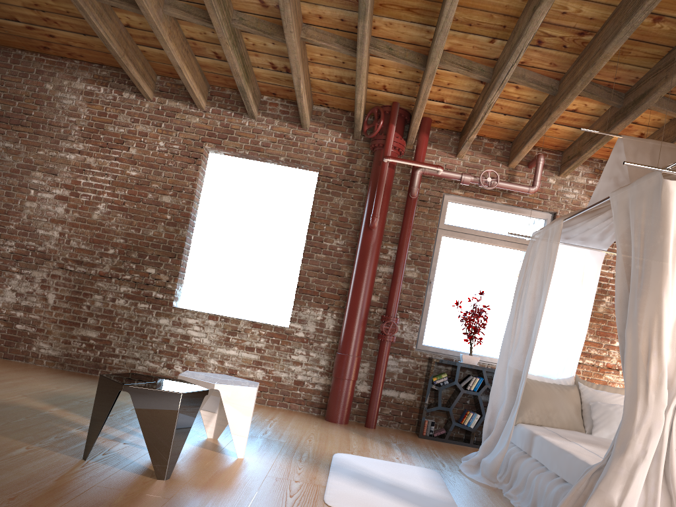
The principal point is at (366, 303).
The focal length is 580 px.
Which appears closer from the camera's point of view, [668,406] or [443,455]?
[668,406]

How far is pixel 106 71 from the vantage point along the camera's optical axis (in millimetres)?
6456

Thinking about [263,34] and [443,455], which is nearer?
[263,34]

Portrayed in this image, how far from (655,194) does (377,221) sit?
329 centimetres

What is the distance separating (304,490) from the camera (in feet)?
11.4

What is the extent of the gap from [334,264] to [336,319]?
0.61 m

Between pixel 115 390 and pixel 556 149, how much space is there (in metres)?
5.30

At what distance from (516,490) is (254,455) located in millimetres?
1865

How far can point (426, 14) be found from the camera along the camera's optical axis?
4477 millimetres

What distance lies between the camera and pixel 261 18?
495 centimetres

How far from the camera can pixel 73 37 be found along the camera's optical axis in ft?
19.4

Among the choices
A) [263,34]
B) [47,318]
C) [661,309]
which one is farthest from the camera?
[47,318]

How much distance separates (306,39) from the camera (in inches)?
194

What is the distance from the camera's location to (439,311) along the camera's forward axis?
6538mm

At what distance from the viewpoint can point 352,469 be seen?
4.19 metres

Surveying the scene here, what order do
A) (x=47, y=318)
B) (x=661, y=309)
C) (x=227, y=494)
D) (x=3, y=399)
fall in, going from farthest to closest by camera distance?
(x=47, y=318), (x=3, y=399), (x=227, y=494), (x=661, y=309)

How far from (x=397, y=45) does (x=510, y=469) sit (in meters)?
3.61

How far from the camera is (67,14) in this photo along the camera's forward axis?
547cm

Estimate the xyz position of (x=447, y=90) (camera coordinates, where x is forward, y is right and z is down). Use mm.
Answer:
(5605, 770, -2058)

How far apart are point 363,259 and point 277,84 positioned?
206 centimetres

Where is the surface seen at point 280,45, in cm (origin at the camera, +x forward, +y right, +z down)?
(535, -81, -237)

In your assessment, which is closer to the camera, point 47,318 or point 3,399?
point 3,399

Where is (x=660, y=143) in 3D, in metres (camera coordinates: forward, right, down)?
(3.96, 1.99, -1.09)
